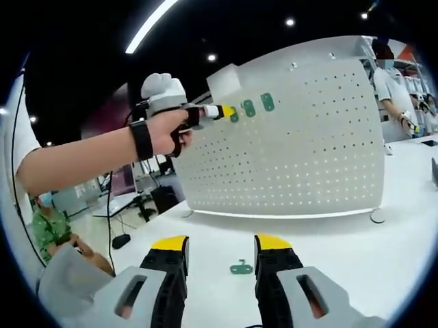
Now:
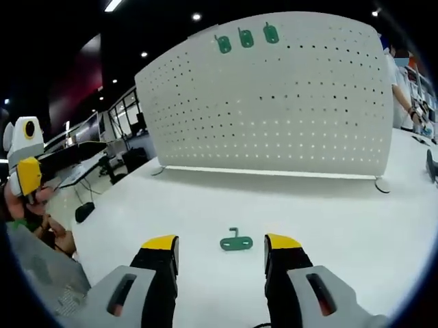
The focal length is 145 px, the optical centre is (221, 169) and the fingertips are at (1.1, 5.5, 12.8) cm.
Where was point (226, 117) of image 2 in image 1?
[245, 165]
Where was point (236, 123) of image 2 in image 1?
[254, 170]
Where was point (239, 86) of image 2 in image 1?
[255, 139]
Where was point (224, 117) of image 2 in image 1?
[244, 165]
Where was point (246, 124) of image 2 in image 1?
[261, 170]
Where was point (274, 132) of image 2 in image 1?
[284, 176]
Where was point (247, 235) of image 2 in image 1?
[251, 264]
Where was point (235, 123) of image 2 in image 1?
[253, 170]
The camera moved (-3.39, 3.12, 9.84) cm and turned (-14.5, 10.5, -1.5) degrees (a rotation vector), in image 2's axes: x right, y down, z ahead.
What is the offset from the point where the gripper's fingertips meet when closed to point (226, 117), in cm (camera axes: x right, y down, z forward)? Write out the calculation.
Same point in image 1: (245, 165)
Lens distortion: too large to triangulate
Estimated depth ≈ 31.4 cm
Right of the camera ≈ 1.1 cm
Down from the camera ≈ -11.9 cm
From the fingertips = (right, down, depth) − fingertips = (1.1, -11.9, 31.4) − (1.1, 5.5, 12.8) = (0.0, -17.4, 18.6) cm
Would the fingertips close on that exact spot? no
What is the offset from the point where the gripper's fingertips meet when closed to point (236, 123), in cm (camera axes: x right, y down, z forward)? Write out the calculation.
Same point in image 1: (254, 170)
Lens distortion: too large to triangulate
Estimated depth ≈ 31.1 cm
Right of the camera ≈ 3.3 cm
Down from the camera ≈ -10.3 cm
From the fingertips = (right, down, depth) − fingertips = (3.3, -10.3, 31.1) − (1.1, 5.5, 12.8) = (2.2, -15.8, 18.3) cm
Would the fingertips close on that exact spot? no
